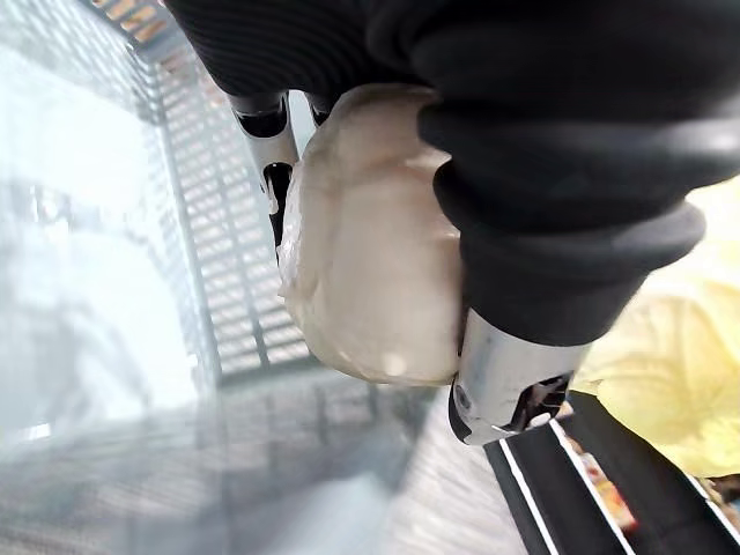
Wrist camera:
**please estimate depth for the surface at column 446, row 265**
3.3in

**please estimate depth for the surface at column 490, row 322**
3.1in

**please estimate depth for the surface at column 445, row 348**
3.4in

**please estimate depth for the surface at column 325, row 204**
3.6in

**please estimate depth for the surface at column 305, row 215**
3.6in

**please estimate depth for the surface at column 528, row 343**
3.0in

